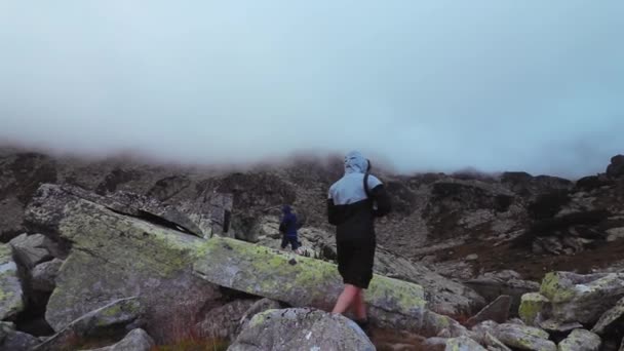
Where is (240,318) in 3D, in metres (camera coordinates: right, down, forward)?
(-1.65, 3.30, 11.16)

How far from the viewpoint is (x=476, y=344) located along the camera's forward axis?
8422 mm

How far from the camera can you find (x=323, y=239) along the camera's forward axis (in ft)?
160

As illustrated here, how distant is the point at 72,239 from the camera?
13.8 metres

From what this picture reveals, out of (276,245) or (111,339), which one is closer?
(111,339)

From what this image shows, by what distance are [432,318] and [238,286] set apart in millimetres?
4771

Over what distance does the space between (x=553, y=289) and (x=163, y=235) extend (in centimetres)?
1051

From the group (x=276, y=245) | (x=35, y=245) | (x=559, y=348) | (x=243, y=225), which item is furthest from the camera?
(x=243, y=225)

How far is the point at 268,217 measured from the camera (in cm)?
6116

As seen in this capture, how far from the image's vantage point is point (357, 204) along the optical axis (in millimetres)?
9570

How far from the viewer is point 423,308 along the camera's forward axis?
1153cm

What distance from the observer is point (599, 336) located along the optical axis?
10.3 metres

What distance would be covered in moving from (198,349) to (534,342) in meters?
6.76

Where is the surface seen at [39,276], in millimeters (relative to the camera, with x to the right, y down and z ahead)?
(-8195, 3040, 14547)

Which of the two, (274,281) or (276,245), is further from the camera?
(276,245)

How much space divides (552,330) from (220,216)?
2165 cm

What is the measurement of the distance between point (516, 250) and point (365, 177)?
74586 mm

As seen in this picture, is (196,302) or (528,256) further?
(528,256)

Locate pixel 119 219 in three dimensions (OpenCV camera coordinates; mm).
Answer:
(-5697, 1291, 14320)

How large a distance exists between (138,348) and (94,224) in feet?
19.4

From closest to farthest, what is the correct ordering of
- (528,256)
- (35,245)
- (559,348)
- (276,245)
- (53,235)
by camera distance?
(559,348), (53,235), (35,245), (276,245), (528,256)

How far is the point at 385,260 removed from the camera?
139 ft

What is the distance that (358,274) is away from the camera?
9312mm
